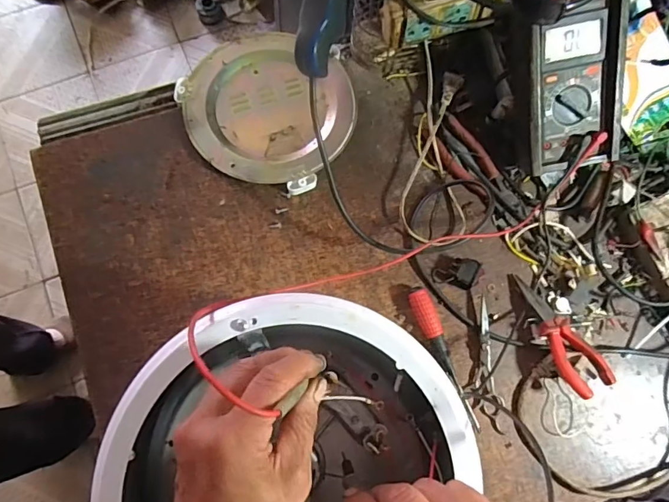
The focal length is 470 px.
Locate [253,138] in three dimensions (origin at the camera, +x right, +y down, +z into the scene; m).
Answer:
(-0.098, -0.135, 0.561)

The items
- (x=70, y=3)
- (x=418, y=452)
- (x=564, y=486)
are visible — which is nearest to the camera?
(x=418, y=452)

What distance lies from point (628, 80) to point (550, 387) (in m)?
0.365

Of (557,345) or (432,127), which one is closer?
(557,345)

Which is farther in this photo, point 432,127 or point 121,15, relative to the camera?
point 121,15

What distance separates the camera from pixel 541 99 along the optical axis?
0.516 meters

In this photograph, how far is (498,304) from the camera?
544 mm

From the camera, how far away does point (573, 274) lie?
55.1 cm

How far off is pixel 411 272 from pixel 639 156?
321mm

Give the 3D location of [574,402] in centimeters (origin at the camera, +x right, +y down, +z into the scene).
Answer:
(26.7, 16.9, 52.5)

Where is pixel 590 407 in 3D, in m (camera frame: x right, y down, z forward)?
(0.285, 0.175, 0.525)

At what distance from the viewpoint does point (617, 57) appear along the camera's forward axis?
1.639 feet

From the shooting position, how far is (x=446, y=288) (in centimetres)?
54.1

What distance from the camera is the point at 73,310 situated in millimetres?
494

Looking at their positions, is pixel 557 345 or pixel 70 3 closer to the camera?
pixel 557 345

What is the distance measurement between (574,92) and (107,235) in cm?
54.2

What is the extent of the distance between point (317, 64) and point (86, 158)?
29.9 cm

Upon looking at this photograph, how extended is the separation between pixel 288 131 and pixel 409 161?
153 millimetres

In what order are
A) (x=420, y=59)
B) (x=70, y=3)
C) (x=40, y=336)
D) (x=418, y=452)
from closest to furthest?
(x=418, y=452), (x=420, y=59), (x=40, y=336), (x=70, y=3)

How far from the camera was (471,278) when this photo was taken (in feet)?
1.723

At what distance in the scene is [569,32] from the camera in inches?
19.52

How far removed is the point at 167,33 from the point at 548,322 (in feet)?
4.555

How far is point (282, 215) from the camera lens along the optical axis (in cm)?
54.6
